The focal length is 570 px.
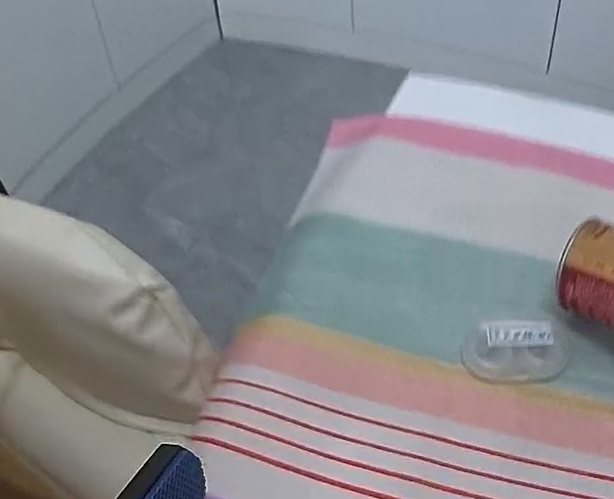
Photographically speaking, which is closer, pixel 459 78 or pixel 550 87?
pixel 550 87

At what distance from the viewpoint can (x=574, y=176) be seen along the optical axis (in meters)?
0.363

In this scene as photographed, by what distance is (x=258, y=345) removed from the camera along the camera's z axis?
31.1 cm

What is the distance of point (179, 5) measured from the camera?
4.398ft

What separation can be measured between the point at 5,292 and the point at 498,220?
31.7cm

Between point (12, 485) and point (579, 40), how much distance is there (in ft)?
3.816

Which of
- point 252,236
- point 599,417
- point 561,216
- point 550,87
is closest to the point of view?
point 599,417

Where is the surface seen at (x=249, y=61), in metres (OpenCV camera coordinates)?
(-0.164, -0.487, 1.417)

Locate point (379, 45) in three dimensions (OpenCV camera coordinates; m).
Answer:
(0.156, -0.487, 1.280)

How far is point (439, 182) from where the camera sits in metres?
0.374

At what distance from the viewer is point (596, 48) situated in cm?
98.2

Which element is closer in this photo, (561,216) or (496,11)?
(561,216)

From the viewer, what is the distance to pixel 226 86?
1.350 meters

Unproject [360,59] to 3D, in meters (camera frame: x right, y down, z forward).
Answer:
(0.117, -0.471, 1.342)

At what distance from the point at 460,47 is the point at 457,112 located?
33.27 inches

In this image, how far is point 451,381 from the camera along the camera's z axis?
278mm

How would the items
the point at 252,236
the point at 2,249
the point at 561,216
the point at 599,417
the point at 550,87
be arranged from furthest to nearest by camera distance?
the point at 550,87, the point at 252,236, the point at 561,216, the point at 2,249, the point at 599,417

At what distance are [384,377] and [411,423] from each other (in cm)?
3.0

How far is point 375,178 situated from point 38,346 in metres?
0.255

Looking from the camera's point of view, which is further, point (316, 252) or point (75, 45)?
point (75, 45)

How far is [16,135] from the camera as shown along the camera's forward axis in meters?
1.069

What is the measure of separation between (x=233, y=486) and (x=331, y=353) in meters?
0.088

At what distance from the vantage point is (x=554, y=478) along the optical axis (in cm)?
23.4
